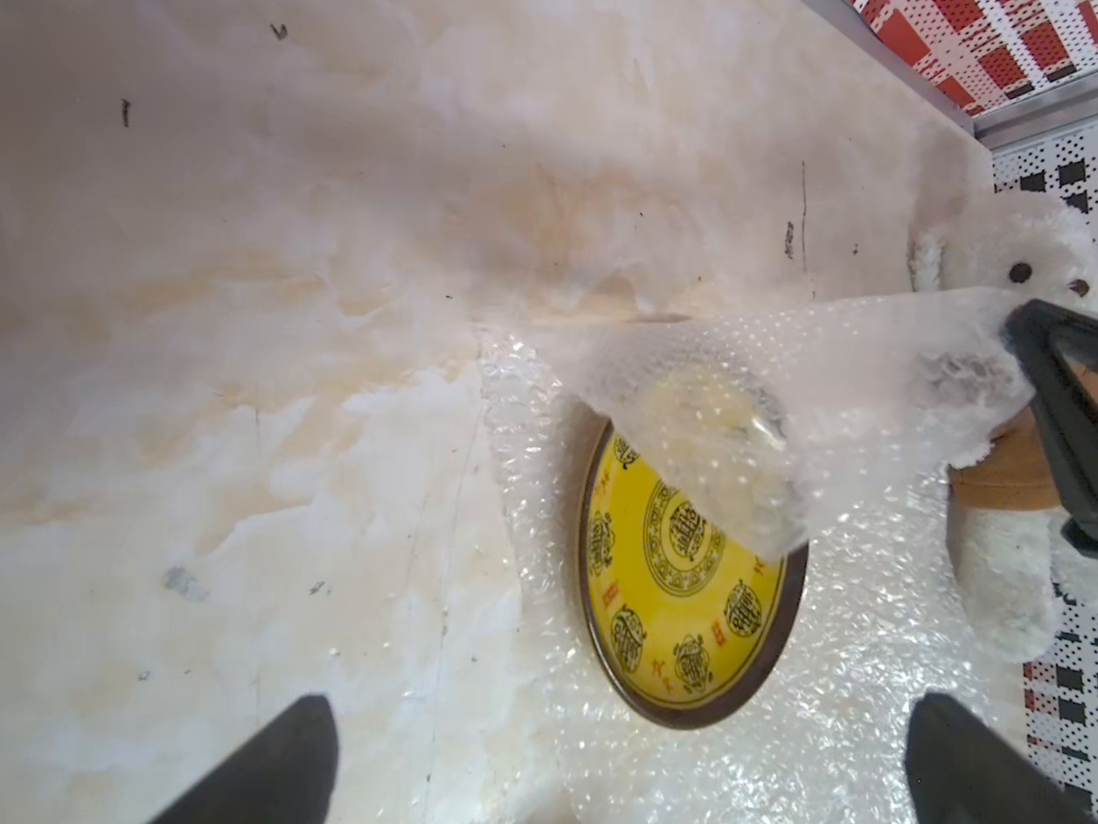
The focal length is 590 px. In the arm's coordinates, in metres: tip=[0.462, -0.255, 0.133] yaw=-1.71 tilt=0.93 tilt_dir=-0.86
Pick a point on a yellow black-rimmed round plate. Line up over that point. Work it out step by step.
Yellow black-rimmed round plate: pixel (680, 604)
Where the gripper would land: (371, 623)
Error right in the picture ≈ 0.137 m
Error up in the picture ≈ -0.008 m (measured parallel to the ground, though from here the point appears above the landing spot)
Picture right, in the arm's axes = (cos(yaw), sin(yaw)) = (cos(-1.71), sin(-1.71)) = (-0.139, -0.990)
Picture up, in the arm's axes = (-sin(yaw), cos(yaw)) = (0.990, -0.139)
Move = error right × picture right + error up × picture up = 0.137 × (-0.139, -0.990) + (-0.008) × (0.990, -0.139) = (-0.027, -0.135) m
New position = tip + move = (0.462, -0.255) + (-0.027, -0.135) = (0.435, -0.390) m
Length of the move = √((-0.027)² + (-0.135)²) = 0.138 m
Lined up before moving (within 0.02 m)? 0.138 ≥ 0.02, so no
